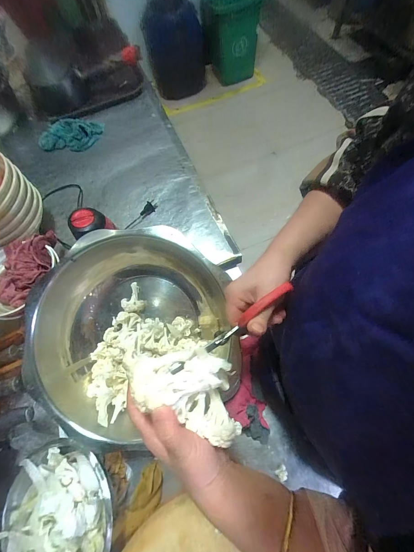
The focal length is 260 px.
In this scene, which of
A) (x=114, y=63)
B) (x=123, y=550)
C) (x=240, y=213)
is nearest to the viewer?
(x=123, y=550)

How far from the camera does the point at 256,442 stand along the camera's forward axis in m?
0.483

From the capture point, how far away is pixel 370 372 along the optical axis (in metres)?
0.208

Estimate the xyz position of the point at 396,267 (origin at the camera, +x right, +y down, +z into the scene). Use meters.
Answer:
(0.135, -0.006, 0.189)

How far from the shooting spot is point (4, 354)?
0.473m

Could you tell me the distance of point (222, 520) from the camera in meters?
0.260

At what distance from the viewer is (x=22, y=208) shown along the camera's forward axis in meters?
0.616

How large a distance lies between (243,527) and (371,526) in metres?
0.116

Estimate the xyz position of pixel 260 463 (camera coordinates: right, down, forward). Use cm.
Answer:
(9.3, 32.7, 46.6)

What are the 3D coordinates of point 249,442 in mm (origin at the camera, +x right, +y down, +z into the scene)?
(77, 301, 484)

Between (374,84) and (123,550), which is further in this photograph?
(374,84)

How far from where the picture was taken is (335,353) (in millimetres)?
242

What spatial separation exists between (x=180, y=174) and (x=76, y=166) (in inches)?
12.65

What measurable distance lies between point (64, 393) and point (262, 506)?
1.491 ft

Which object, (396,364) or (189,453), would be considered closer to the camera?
(396,364)

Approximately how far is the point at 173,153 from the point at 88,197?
278 millimetres

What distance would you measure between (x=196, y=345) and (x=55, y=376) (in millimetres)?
311

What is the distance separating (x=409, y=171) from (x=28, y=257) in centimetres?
68.0

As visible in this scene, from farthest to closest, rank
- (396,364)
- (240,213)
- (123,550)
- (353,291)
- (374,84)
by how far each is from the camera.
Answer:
(374,84), (240,213), (123,550), (353,291), (396,364)

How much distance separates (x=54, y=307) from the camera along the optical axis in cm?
50.3

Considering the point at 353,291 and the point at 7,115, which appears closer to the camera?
the point at 353,291

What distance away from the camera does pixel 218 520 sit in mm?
263

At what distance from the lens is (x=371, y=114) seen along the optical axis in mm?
311
